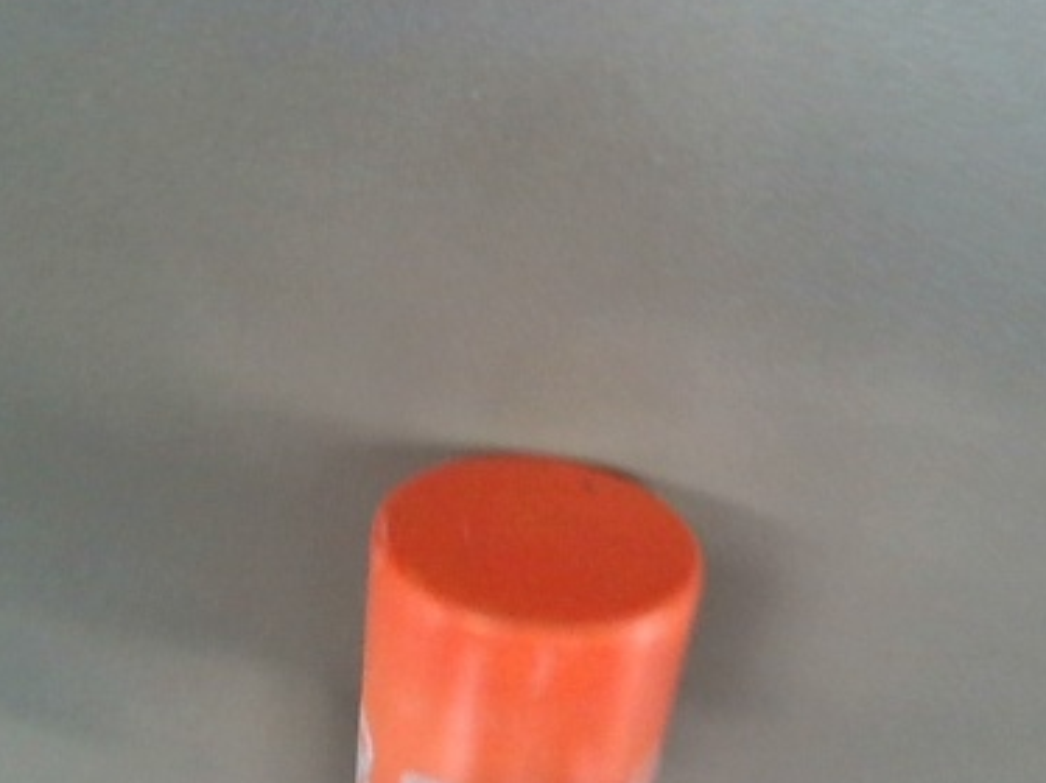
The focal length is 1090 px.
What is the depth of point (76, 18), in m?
0.139
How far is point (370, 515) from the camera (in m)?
0.177
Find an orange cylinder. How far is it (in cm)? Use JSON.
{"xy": [535, 583], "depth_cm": 14.4}
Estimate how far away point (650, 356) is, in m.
0.161
